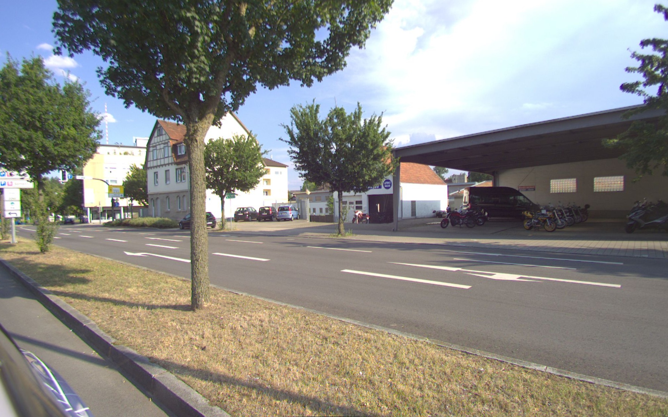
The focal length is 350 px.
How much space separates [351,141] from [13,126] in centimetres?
1262

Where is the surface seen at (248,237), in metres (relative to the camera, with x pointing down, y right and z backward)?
(1.79, -4.91, -21.21)

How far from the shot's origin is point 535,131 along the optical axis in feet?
52.3

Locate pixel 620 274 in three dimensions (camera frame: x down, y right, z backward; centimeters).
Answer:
(143, 644, -766)

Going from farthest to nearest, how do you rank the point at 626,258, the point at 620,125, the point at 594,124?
the point at 620,125 > the point at 594,124 > the point at 626,258

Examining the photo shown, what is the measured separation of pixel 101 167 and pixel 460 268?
75044 millimetres

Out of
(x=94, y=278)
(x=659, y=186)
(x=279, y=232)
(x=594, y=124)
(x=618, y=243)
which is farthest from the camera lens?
(x=659, y=186)

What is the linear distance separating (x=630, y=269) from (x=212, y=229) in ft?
90.3

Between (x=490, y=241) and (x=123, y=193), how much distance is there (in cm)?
4981

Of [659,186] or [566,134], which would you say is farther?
[659,186]

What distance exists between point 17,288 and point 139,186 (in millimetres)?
46747

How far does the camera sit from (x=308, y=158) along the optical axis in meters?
19.6

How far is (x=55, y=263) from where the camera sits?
988 centimetres

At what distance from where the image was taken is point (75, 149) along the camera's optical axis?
11.0 m

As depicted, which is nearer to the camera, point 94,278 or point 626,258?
point 94,278

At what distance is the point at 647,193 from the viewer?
1084 inches

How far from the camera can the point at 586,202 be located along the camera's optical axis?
30389 millimetres

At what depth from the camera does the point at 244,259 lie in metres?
11.0

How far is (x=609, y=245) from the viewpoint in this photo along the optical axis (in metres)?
12.3

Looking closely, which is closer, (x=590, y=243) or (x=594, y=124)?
(x=590, y=243)

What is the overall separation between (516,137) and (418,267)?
11179 millimetres

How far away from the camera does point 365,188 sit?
63.8 feet

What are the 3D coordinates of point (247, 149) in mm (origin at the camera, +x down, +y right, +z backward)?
(-4167, -6022, -25716)
